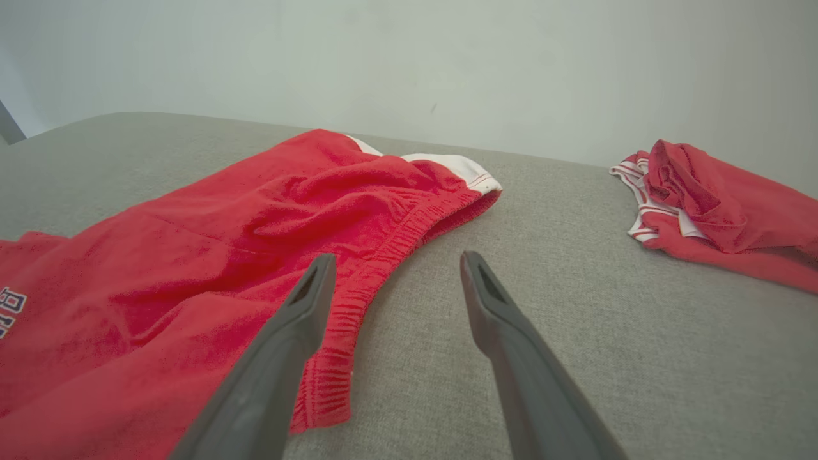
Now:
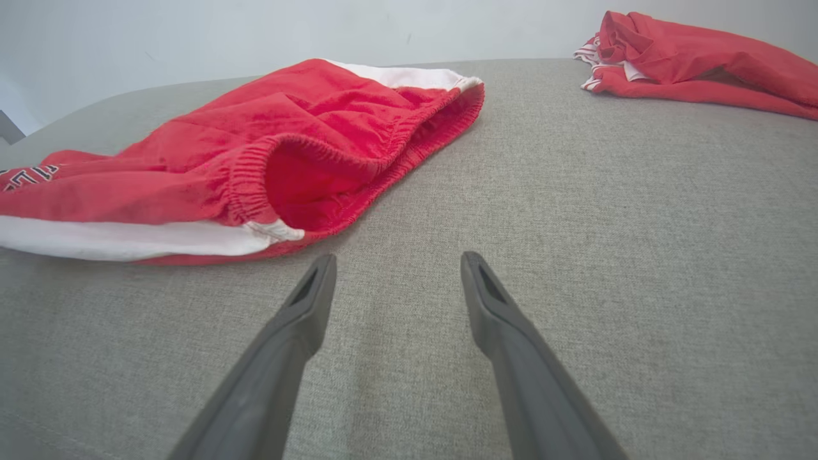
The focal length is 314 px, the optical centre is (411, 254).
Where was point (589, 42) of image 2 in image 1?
[630, 159]
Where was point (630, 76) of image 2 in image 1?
[685, 232]
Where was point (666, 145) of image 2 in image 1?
[736, 356]
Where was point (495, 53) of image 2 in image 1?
[523, 138]
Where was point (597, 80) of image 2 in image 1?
[648, 231]
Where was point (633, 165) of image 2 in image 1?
[699, 387]
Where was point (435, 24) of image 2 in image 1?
[465, 101]
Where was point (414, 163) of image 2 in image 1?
moved
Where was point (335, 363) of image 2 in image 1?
out of view
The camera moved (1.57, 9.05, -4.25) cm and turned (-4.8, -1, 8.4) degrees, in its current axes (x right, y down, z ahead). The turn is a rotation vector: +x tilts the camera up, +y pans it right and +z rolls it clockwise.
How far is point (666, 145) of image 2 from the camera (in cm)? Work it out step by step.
Same point in image 1: (736, 356)
Lens distortion: too large to triangulate
Depth by eye ≈ 21.1 cm
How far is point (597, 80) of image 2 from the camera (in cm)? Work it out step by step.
Same point in image 1: (648, 231)
Lens distortion: small
Without the rotation = (648, 231) rotated by (4.8, 1, -8.4) degrees = (652, 168)
Disparity in y = 168 - 80 = 88 px
Pixels from centre = 168 - 254 = -86 px
Depth = (focal length × move down - pixels from centre × move ahead) / disparity = (314 × 9.05 - (-86) × (-4.25)) / 88 = (2841.7 - 365.5) / 88 = 2476.2 / 88 = 28.1 cm
